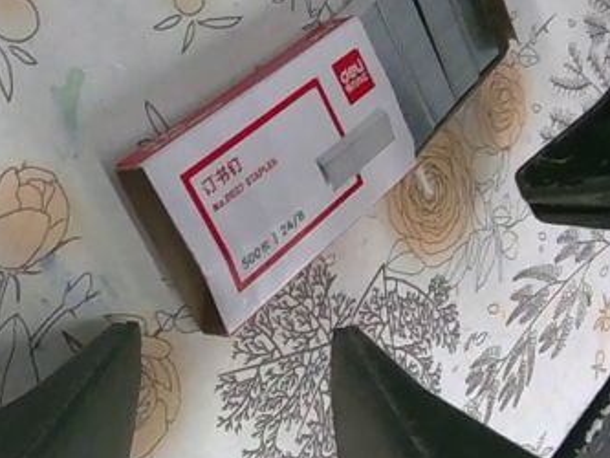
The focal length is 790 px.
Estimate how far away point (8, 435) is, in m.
0.09
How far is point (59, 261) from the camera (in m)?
0.14
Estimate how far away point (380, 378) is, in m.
0.11
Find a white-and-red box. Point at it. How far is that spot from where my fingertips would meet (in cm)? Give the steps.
Where the fingertips would meet: at (235, 338), depth ≈ 14.9 cm
White-and-red box: at (257, 180), depth ≈ 15.7 cm
Forward = object depth - fingertip depth = 15.7 - 14.9 = 0.8 cm
Right of the fingertips ≈ 0.4 cm
Down from the fingertips ≈ -3.0 cm
Total distance = √(forward² + right² + down²) = √(0.8² + 0.4² + (-3.0)²) = 3.1 cm
